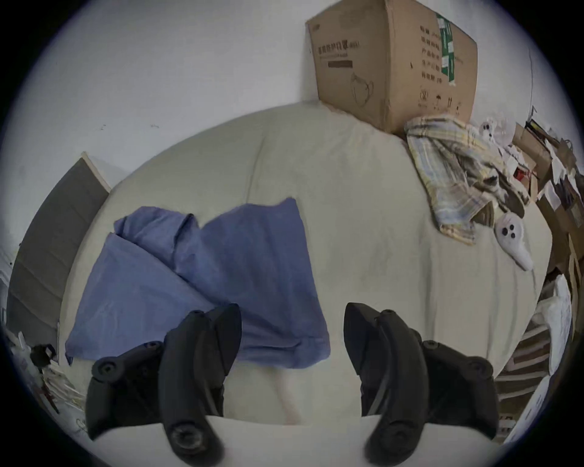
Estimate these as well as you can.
(1) How far is the surface at (x=255, y=381) from me, looking through this camera?
Solution: approximately 13.4cm
(2) How far is the surface at (x=337, y=334) from me, looking through this camera?
Solution: approximately 15.5cm
(3) How far is the surface at (x=303, y=337) from me, looking through this camera?
Solution: approximately 15.9cm
(4) How far is the surface at (x=168, y=104) from me, looking through this camera?
Solution: approximately 57.5cm
(5) How far is the surface at (x=224, y=354) from me, looking through this camera?
Solution: approximately 7.4cm
(6) How far is the surface at (x=365, y=237) from me, looking through this camera?
Solution: approximately 21.8cm
(7) How far into the scene is the surface at (x=143, y=230), counting from the camera?
Solution: approximately 29.8cm
